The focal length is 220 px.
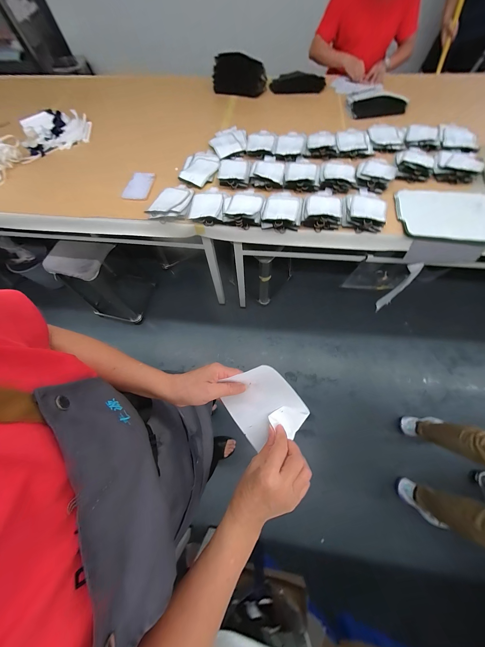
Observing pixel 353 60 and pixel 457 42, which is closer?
pixel 353 60

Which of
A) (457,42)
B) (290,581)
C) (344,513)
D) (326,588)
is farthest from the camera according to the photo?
(457,42)

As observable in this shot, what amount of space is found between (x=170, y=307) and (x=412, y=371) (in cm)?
161.7

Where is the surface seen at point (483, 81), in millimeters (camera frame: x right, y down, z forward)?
(1437, -1442, 1299)

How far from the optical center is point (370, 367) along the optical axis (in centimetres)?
132.5

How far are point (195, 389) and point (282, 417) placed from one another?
0.15 meters

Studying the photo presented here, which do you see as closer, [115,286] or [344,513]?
[344,513]

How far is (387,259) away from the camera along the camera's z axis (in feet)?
3.06

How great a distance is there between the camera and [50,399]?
0.645 ft

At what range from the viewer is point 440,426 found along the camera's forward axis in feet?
3.04

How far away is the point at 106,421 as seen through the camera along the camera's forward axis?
0.23m

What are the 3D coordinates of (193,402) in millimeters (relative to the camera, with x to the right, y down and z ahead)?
(-74, 119, 328)

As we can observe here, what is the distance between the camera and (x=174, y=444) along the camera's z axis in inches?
14.29

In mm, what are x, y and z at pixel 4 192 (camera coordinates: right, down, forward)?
(-1063, -586, 965)

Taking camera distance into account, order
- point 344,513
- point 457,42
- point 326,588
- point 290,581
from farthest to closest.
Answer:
point 457,42, point 344,513, point 326,588, point 290,581

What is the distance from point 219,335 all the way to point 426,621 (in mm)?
1526

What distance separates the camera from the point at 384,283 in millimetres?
1114

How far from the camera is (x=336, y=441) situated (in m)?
1.19

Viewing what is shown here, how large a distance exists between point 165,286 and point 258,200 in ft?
3.19

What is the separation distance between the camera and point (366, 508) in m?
1.04

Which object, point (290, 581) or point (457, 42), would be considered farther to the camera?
point (457, 42)

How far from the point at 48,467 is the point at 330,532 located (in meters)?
1.32

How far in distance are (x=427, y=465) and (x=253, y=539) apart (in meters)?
1.29
